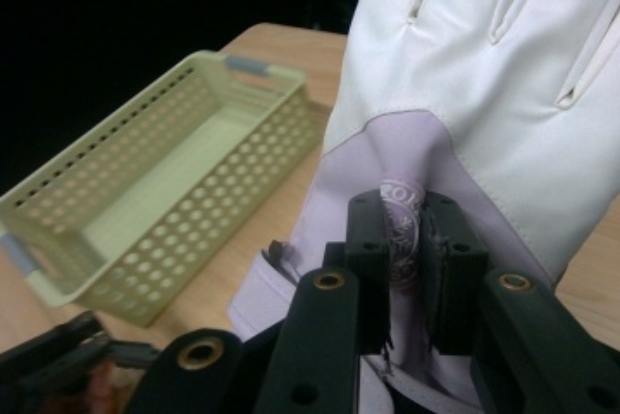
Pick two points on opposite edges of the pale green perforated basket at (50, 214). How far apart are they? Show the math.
Actual span ≈ 28.5 cm
Edge pixels: (38, 288), (303, 85)
Span in the image = √((303 − 38)² + (288 − 85)²) = 334 px
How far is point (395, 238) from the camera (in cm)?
9.4
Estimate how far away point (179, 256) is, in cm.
33.7
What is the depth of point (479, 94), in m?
0.10
